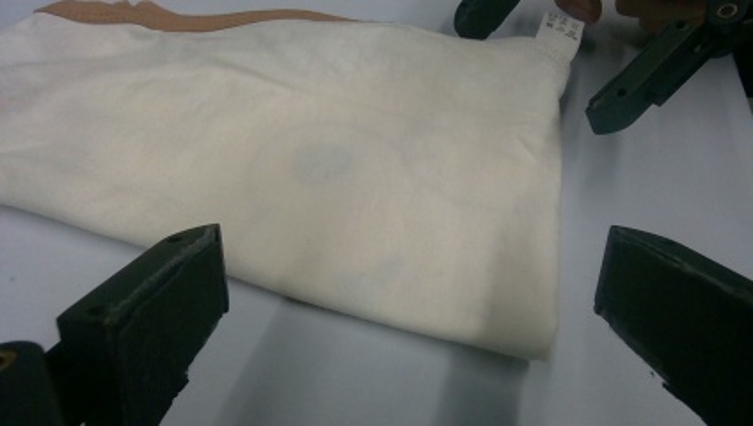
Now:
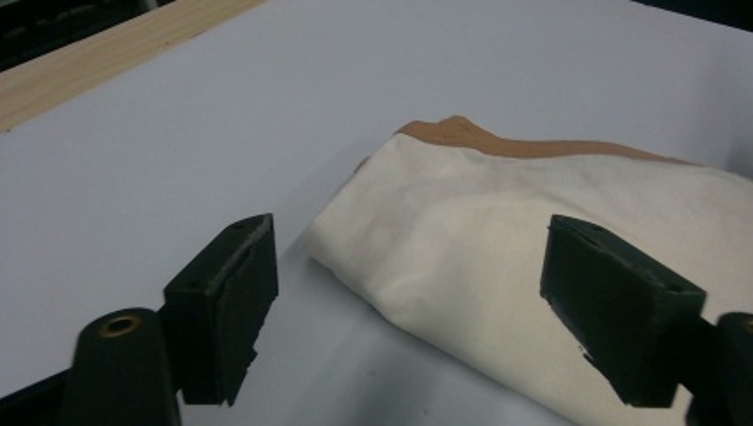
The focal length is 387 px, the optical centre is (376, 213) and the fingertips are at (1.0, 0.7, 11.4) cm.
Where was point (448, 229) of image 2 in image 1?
[86, 102]
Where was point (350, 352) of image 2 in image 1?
out of view
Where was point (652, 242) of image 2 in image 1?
[321, 92]
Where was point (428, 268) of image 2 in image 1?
[43, 139]
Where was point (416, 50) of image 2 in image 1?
out of view
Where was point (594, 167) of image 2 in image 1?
[270, 31]
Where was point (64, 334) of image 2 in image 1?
out of view
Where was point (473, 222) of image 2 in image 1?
[122, 94]
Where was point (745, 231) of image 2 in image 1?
[408, 70]
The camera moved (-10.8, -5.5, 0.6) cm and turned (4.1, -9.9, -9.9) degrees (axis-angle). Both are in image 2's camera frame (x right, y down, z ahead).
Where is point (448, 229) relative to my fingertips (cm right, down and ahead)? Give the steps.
Same point in image 1: (86, 102)
Lens distortion: small
With the camera's turn undone = (86, 102) rotated by (-4.1, 9.9, 9.9) degrees = (201, 104)
Disparity in x = 201 − 448 = -247 px
Pixels from centre = 201 − 376 = -175 px
Depth = (focal length × move right − pixels from centre × move ahead) ÷ disparity = (387 × (-10.8) − (-175) × 0.6) ÷ (-247) = (-4179.6 − (-105)) ÷ (-247) = -4074.6 ÷ (-247) = 16.5 cm
Right of the camera = (x − centre x) × depth ÷ focal length = (448 − 376) × 16.5 ÷ 387 = 3.1 cm
Down from the camera = (y − centre y) × depth ÷ focal length = (229 − 213) × 16.5 ÷ 387 = 0.7 cm
Offset = (right, down, depth) − fingertips = (3.1, 0.7, 16.5) − (1.0, 0.7, 11.4) = (2.1, 0.0, 5.1) cm
Between the fingers? no
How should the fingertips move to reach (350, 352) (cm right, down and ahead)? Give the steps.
Same point in image 1: out of view, so can't triangulate
Depth ≈ 13.9 cm
Right of the camera = (x − centre x) × depth ÷ focal length = (350 − 376) × 13.9 ÷ 387 = -0.9 cm
Down from the camera = (y − centre y) × depth ÷ focal length = (352 − 213) × 13.9 ÷ 387 = 5.0 cm
Offset = (right, down, depth) − fingertips = (-0.9, 5.0, 13.9) − (1.0, 0.7, 11.4) = (-1.9, 4.3, 2.5) cm
Between the fingers? no
